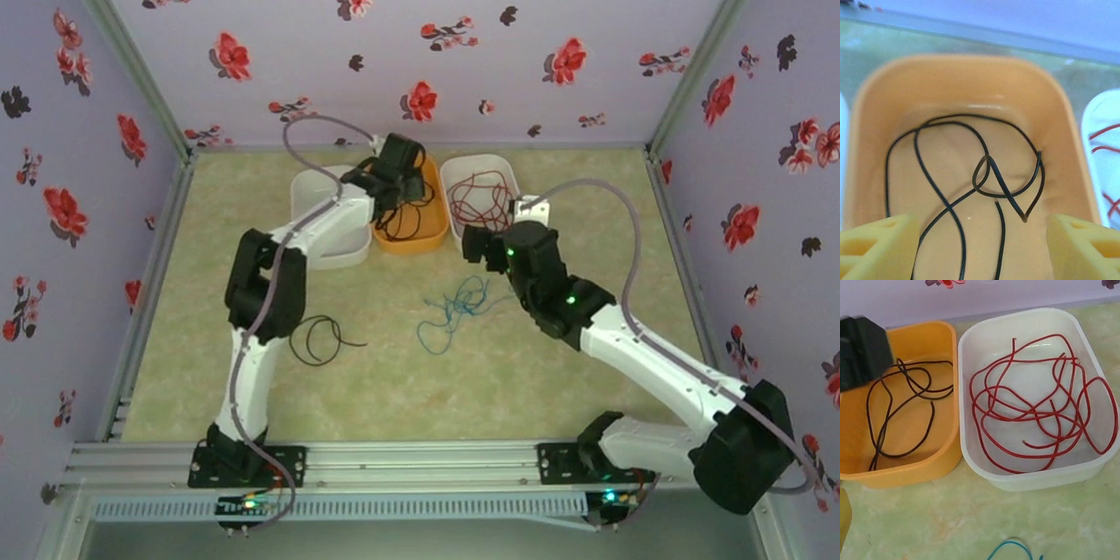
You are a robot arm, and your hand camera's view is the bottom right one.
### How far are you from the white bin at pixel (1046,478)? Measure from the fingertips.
19.3 cm

